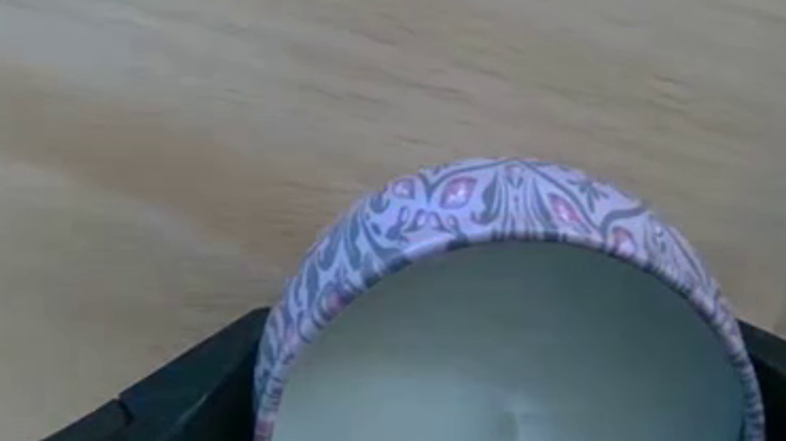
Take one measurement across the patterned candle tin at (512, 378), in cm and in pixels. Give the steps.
Actual size ≈ 5.8 cm
Edges: (255, 378), (755, 378)
Size in pixels = 755 - 255 = 500 px
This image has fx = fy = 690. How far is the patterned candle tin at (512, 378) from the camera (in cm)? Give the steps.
Depth = focal length * actual size / size in pixels = 690 * 5.8 / 500 = 8.0 cm
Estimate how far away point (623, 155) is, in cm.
27.1
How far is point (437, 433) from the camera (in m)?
0.081
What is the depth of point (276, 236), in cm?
26.3
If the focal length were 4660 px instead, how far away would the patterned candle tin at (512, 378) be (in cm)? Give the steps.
Depth = focal length * actual size / size in pixels = 4660 * 5.8 / 500 = 54.1 cm
